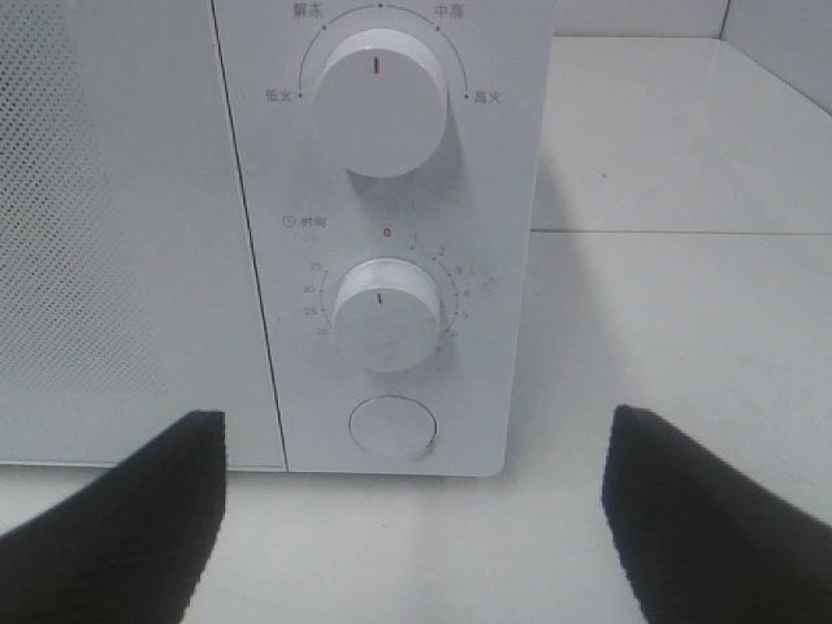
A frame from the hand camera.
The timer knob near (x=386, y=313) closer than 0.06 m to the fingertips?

nope

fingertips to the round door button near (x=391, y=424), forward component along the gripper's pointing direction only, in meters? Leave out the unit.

0.124

